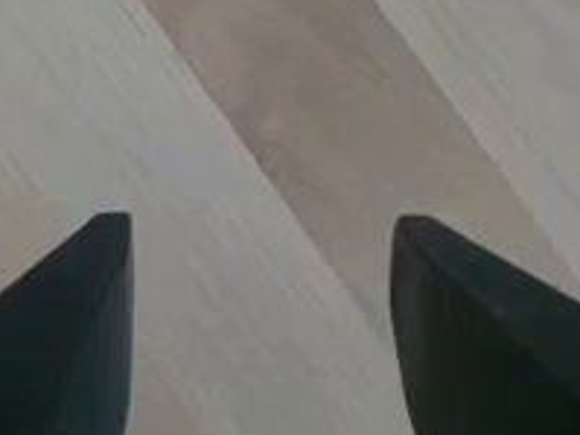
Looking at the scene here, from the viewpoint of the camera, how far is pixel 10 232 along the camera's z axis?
0.679 ft

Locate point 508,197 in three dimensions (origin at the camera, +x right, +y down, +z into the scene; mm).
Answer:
(51, -6, 233)

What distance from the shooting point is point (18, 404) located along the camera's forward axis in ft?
0.207

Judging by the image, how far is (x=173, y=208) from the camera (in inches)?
8.48

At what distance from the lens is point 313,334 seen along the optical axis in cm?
22.0

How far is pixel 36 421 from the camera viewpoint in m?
0.061

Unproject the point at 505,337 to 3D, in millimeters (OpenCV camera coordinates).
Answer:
(17, 9, 80)

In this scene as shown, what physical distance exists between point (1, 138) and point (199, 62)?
0.162 ft

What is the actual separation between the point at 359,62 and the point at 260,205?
0.043 metres

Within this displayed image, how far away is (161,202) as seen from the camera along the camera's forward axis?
0.215 meters

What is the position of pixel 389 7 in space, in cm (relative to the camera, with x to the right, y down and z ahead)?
(2.4, -5.2, 23.1)

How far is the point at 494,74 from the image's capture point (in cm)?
23.5

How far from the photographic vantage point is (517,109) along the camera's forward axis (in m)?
0.236

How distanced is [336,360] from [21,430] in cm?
16.3

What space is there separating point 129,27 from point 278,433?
0.098 meters

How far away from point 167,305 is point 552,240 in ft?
0.305

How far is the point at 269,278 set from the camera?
0.219 m
